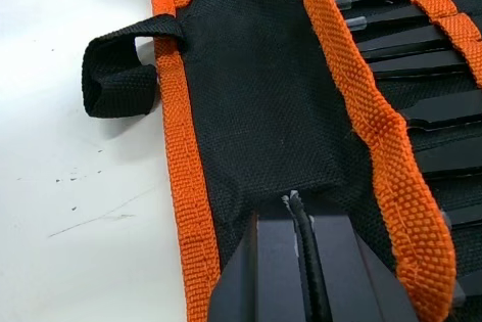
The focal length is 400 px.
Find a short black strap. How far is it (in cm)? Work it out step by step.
Pixel: (119, 85)
Endpoints: (128, 26), (138, 114)
Size in pixels = √((138 - 128)² + (114 - 26)²) = 89 px
Physical size ≈ 2.8 cm
Distance = focal length × physical size / size in pixels = 400 × 2.8 / 89 = 12.6 cm
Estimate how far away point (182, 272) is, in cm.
9.6
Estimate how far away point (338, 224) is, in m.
0.08
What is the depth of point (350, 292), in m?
0.06
